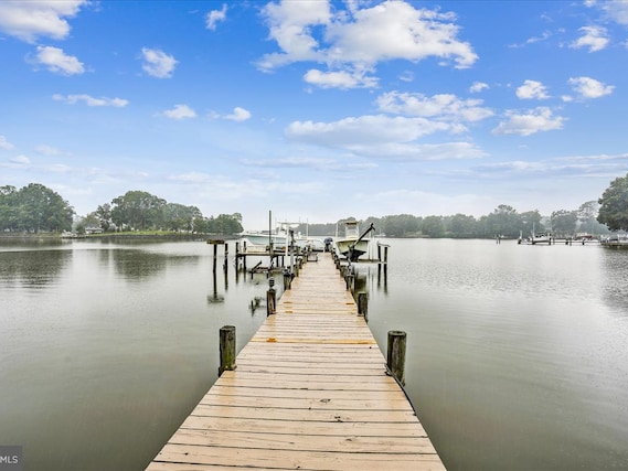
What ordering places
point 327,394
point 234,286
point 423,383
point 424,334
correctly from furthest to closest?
point 234,286 → point 424,334 → point 423,383 → point 327,394

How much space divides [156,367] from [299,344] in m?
4.50

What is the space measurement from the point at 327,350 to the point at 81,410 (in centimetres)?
535

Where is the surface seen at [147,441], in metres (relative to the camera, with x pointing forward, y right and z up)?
(6.77, -3.02, -3.74)

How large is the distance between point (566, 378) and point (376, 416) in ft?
24.0

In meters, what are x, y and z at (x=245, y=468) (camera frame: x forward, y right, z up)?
(4.08, -0.74, -2.52)

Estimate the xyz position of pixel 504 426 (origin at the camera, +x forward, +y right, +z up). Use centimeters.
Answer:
(746, 366, -368)

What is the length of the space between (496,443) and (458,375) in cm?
323

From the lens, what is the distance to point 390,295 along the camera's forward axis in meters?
22.8

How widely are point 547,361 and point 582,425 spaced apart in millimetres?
4027

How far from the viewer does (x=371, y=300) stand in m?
21.1

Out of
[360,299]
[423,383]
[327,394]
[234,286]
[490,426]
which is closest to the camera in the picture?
[327,394]

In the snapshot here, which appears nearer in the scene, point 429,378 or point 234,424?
point 234,424

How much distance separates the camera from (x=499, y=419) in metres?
7.71

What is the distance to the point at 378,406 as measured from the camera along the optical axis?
5.65 meters

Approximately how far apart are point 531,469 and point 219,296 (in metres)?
18.2

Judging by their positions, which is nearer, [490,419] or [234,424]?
[234,424]

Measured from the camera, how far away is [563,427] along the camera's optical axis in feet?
24.5

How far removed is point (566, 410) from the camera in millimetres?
8156

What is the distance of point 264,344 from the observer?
341 inches

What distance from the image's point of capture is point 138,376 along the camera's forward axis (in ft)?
31.8

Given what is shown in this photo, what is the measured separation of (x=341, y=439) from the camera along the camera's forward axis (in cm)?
474
